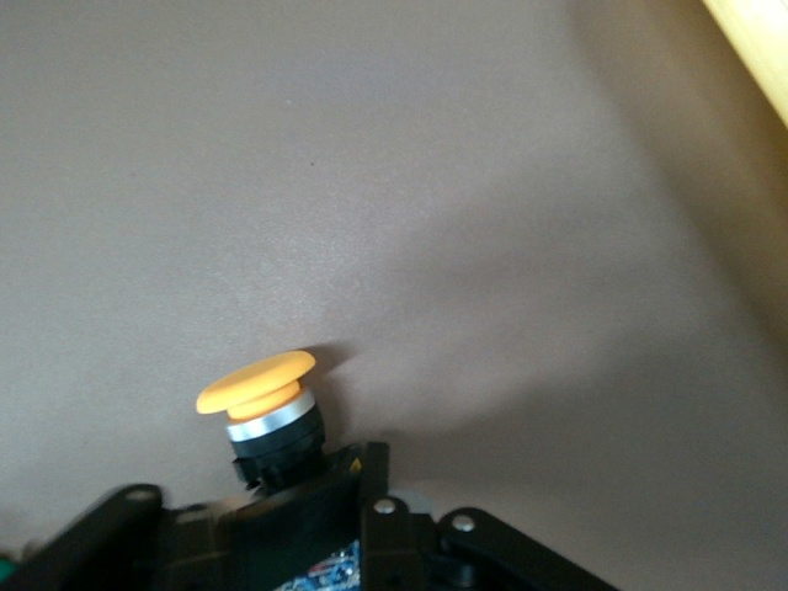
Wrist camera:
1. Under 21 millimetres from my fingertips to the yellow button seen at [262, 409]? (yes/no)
no
